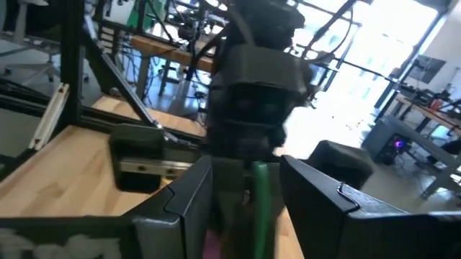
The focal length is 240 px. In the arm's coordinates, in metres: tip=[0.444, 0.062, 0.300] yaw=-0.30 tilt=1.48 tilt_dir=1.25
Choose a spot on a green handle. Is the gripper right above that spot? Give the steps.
Green handle: pixel (259, 193)
Spot straight below the gripper: (227, 230)
Error right in the image ~ 0.013 m
Error up in the image ~ 0.012 m
Image right, in the arm's axes = (cos(yaw), sin(yaw)) = (cos(-0.30), sin(-0.30)) = (0.955, -0.296)
Image up, in the arm's axes = (-sin(yaw), cos(yaw)) = (0.296, 0.955)
Move = error right * image right + error up * image up = 0.013 * (0.955, -0.296) + 0.012 * (0.296, 0.955) = (0.016, 0.008) m
New position = tip + move = (0.444, 0.062) + (0.016, 0.008) = (0.460, 0.070) m
Length of the move = sqrt(0.016**2 + 0.008**2) = 0.018 m
Lined up (within 0.02 m)? 0.018 < 0.02, so yes
